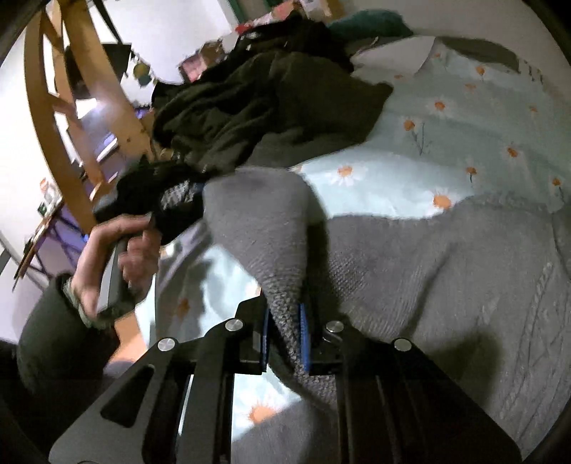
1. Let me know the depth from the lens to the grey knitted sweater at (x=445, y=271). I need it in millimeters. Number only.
138
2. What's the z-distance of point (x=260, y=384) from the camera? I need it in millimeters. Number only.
146
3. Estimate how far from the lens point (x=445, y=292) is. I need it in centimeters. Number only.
12.8
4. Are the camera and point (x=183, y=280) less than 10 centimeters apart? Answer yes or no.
No.
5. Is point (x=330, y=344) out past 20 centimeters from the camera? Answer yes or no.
No.
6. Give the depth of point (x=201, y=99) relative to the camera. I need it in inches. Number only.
17.2
